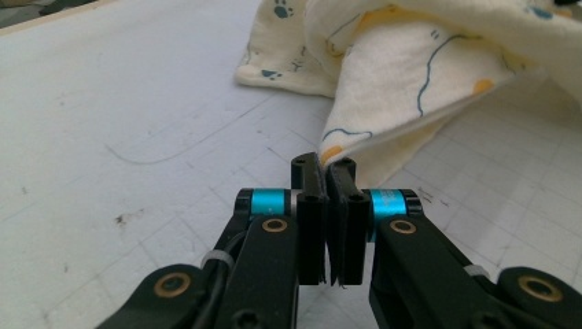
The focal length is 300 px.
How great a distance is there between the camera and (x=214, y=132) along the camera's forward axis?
7.03 inches

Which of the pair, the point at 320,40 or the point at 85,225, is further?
the point at 320,40

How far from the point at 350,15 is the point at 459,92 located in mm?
66

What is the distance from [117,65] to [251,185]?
16.1 centimetres

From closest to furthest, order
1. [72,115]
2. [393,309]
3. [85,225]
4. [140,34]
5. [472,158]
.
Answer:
1. [393,309]
2. [85,225]
3. [472,158]
4. [72,115]
5. [140,34]

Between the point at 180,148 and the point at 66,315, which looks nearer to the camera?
the point at 66,315

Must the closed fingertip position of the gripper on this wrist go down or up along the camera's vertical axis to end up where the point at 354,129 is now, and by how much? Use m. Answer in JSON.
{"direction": "up", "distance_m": 0.021}

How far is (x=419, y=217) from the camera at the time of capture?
7.8 centimetres

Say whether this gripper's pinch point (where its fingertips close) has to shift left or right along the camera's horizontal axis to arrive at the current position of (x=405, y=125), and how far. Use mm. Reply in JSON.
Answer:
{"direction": "right", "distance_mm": 39}

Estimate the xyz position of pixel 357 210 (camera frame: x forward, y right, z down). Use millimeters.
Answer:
(76, 17, 12)

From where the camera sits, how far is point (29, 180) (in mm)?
155

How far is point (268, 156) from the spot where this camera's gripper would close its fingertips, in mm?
58

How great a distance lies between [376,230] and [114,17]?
322 millimetres

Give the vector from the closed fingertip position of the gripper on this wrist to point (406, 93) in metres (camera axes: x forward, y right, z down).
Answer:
(0.016, 0.041, -0.038)

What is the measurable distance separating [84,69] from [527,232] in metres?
0.298

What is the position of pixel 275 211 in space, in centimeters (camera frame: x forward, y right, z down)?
(8.2, -0.4, 1.3)

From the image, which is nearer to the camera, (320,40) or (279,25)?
(320,40)

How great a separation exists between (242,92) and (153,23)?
0.139 meters

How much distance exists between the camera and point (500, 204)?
5.75 inches

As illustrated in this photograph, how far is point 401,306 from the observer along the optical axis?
0.067 metres

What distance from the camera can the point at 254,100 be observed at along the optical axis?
0.199 meters

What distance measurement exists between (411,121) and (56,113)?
0.212 m

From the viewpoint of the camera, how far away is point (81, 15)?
28.2cm

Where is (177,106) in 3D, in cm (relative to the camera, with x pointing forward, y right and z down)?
(19.5, -7.4, -3.8)

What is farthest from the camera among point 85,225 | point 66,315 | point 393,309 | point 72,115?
point 72,115

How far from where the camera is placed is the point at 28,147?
0.560 feet

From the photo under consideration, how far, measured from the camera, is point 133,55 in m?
0.236
